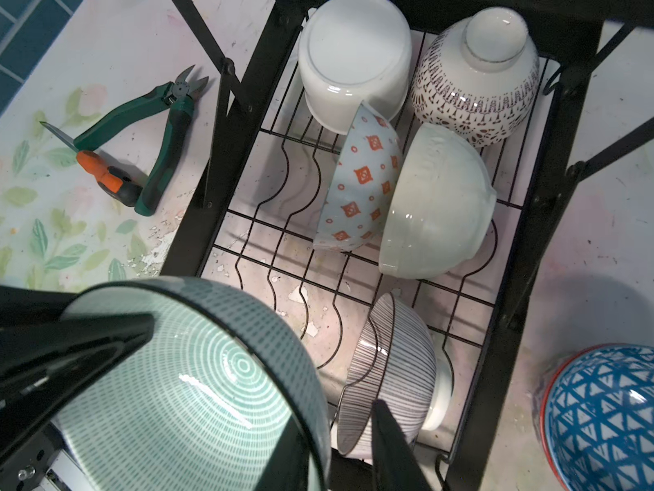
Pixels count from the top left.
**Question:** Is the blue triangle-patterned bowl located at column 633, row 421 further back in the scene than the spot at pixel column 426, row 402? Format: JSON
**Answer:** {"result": true}

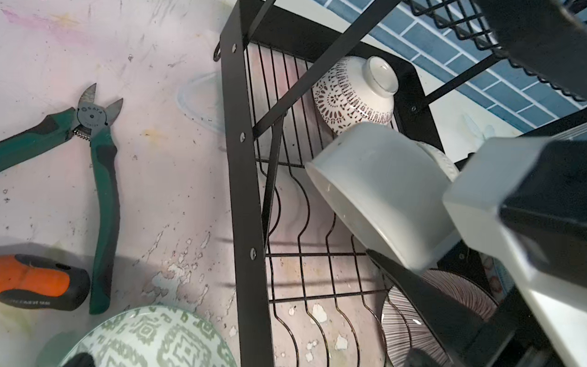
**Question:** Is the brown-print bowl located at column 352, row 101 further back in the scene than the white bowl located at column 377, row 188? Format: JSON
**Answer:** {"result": true}

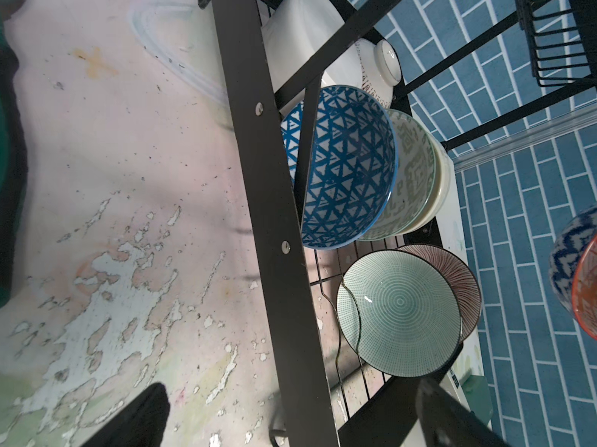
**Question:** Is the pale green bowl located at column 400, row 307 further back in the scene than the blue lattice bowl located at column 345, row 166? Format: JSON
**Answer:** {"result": true}

